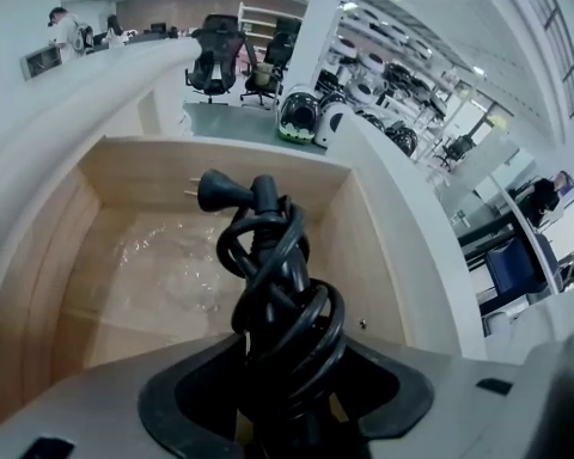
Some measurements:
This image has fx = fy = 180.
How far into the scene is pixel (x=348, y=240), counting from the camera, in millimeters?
Looks like 145 millimeters.

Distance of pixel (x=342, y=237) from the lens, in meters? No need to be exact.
Close to 0.16 meters.

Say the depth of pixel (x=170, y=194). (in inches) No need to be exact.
Pixel (x=170, y=194) sits about 6 inches away.

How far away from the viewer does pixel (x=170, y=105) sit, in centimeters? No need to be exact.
It's 17 centimeters away.

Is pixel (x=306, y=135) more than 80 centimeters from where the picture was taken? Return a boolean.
True

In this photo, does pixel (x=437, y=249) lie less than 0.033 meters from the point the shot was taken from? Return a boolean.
False

